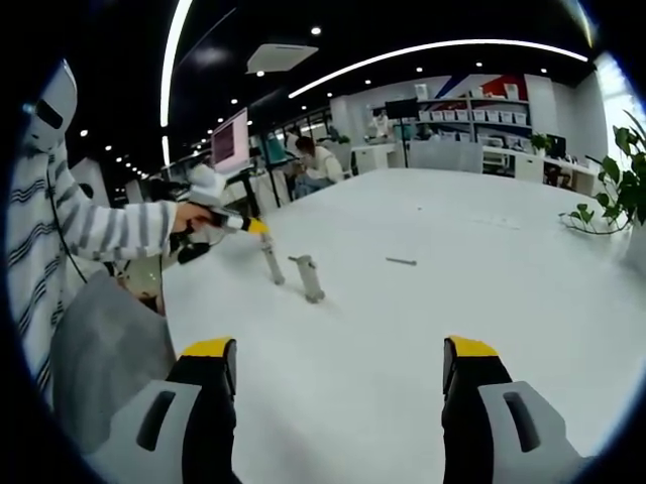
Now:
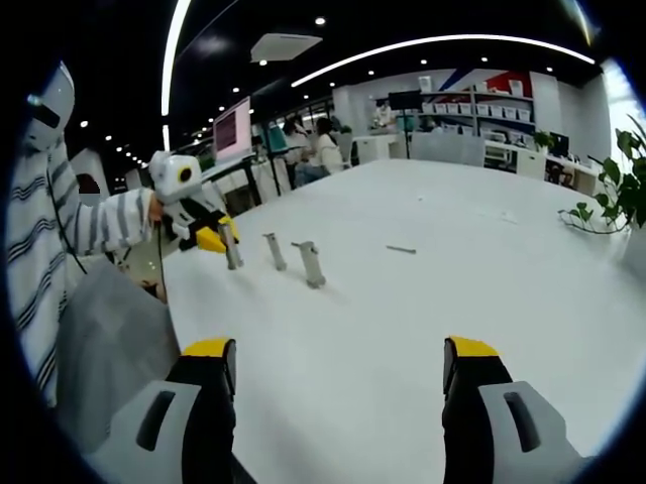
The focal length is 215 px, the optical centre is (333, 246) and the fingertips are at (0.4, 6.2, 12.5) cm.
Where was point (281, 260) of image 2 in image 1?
[278, 274]
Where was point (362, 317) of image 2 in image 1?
[362, 331]
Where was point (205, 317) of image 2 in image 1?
[203, 328]
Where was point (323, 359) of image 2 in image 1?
[322, 373]
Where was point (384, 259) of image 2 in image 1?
[383, 271]
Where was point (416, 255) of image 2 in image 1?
[416, 267]
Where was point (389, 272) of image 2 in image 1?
[388, 285]
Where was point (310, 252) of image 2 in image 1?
[308, 267]
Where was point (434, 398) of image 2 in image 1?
[432, 404]
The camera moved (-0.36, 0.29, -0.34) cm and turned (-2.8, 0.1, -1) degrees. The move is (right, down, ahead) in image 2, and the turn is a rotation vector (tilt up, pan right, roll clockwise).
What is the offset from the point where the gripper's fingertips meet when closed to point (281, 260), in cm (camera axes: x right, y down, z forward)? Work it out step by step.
Same point in image 1: (278, 274)
Lens distortion: small
With the camera's turn undone = (278, 274) rotated by (2.8, -0.1, 1) degrees = (277, 262)
Parallax in x = 277 - 281 = -4 px, too small to triangulate
Depth ≈ 34.1 cm
Right of the camera ≈ -8.5 cm
Down from the camera ≈ 2.3 cm
From the fingertips = (right, down, depth) - fingertips = (-8.5, 2.3, 34.1) - (0.4, 6.2, 12.5) = (-8.9, -3.9, 21.6) cm
Would the fingertips close on that exact spot? no
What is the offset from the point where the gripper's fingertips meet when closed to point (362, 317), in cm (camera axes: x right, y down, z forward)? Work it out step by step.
Same point in image 1: (362, 331)
Lens distortion: small
With the camera's turn undone = (362, 331) rotated by (2.8, -0.1, 1) degrees = (360, 320)
Parallax in y = 320 - 317 = 3 px, too small to triangulate
Depth ≈ 23.6 cm
Right of the camera ≈ 3.4 cm
Down from the camera ≈ 8.1 cm
From the fingertips = (right, down, depth) - fingertips = (3.4, 8.1, 23.6) - (0.4, 6.2, 12.5) = (3.0, 1.9, 11.1) cm
Would the fingertips close on that exact spot? no
